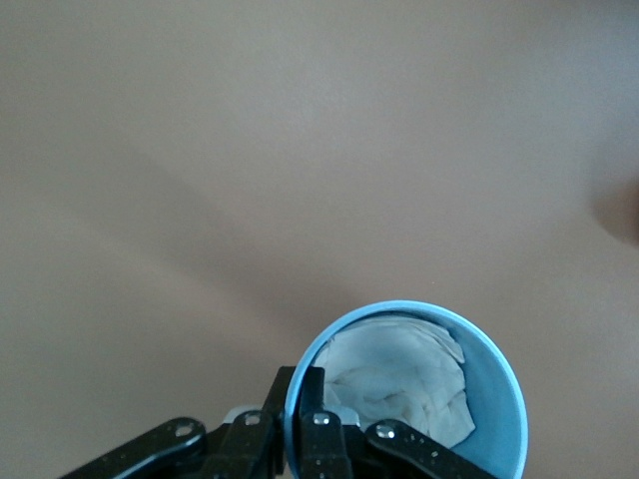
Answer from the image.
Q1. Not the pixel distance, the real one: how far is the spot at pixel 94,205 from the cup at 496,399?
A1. 363 millimetres

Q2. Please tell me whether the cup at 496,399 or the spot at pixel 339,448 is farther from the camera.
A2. the cup at 496,399

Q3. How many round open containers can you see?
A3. There is one round open container.

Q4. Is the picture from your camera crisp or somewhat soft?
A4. Somewhat soft and grainy

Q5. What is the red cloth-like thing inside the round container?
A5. The crumpled, cloth-like thing in the container is white, not red.

